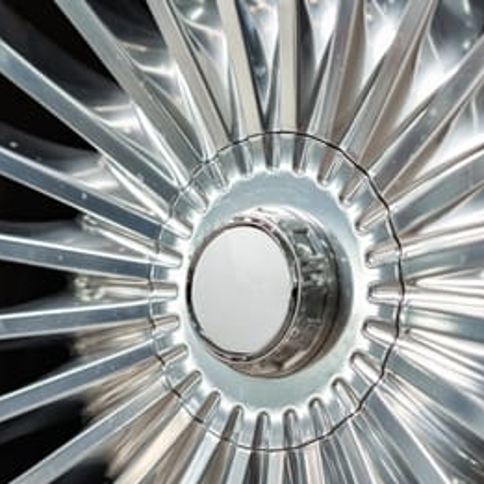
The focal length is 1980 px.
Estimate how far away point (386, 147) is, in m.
0.861
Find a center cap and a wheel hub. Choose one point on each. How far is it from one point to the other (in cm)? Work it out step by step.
Center cap: at (264, 292), depth ~ 86.2 cm
Wheel hub: at (277, 290), depth ~ 85.8 cm
Offset in the image plane ~ 0.5 cm
Depth offset = 86.2 - 85.8 = 0.4 cm
Straight-line distance = sqrt(offset in the image plane**2 + depth offset**2) = sqrt(0.5**2 + 0.4**2) = 0.6 cm
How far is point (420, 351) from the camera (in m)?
0.850
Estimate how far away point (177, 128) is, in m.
0.923
